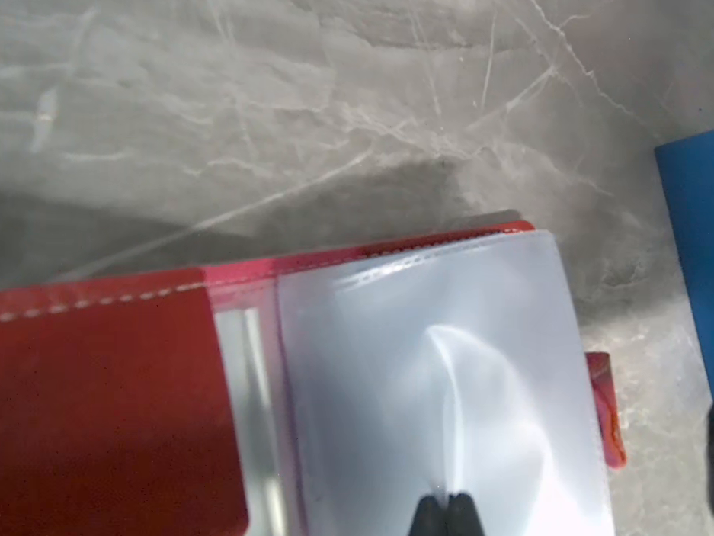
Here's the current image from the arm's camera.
The surface at (329, 156) has a depth from the camera of 0.126m.
Relative to the camera, the surface at (560, 75) sits at a depth of 0.165m.
Seen from the camera, the surface at (665, 284) lies at a depth of 0.180m.
Judging by eye, the surface at (223, 446) is 0.102m from the camera.
Of the surface at (52, 505) and the surface at (272, 237), the one sitting further away is the surface at (272, 237).
Looking through the camera, the surface at (123, 232) is about 0.107m away.
